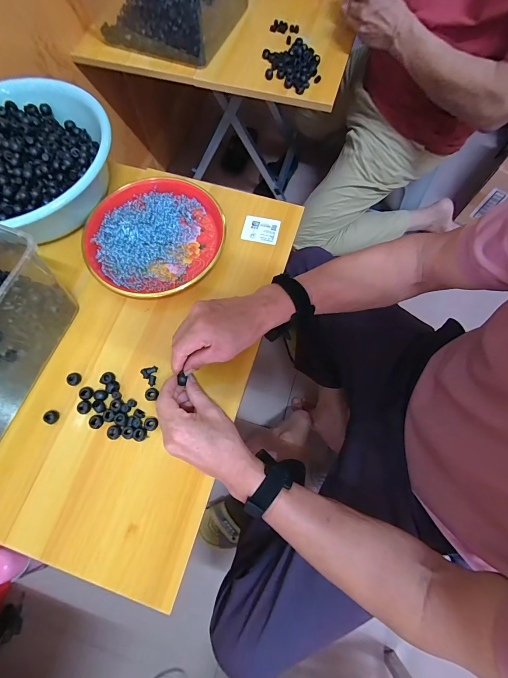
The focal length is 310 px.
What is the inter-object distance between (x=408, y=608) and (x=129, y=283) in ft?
1.64

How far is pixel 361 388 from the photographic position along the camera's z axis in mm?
557

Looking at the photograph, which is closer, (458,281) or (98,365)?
(458,281)

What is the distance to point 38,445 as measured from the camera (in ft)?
1.35

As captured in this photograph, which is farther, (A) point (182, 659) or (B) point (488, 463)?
(A) point (182, 659)

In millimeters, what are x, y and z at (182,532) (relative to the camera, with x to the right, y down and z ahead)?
(-88, 239, 381)

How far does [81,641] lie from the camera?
0.72m

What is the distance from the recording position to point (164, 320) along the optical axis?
47.0 cm

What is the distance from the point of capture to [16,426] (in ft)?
1.36

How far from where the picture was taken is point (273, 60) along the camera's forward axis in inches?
24.50

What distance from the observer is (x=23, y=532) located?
1.212ft

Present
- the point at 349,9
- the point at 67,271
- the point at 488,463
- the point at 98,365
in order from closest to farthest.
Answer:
1. the point at 488,463
2. the point at 98,365
3. the point at 67,271
4. the point at 349,9

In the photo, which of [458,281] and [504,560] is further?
[458,281]

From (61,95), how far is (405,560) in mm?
778

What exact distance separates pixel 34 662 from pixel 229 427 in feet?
2.77

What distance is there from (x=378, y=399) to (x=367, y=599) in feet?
1.01

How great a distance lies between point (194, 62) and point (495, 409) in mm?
783

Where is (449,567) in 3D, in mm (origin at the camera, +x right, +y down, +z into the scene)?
(184, 215, 292)

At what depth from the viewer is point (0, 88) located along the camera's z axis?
47.7 cm

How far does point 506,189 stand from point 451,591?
37.40 inches

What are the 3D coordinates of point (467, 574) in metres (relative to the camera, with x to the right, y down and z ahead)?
(0.194, 0.213, 0.281)

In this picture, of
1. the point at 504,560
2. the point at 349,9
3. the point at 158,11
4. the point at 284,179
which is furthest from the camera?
the point at 284,179

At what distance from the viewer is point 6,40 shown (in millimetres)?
522
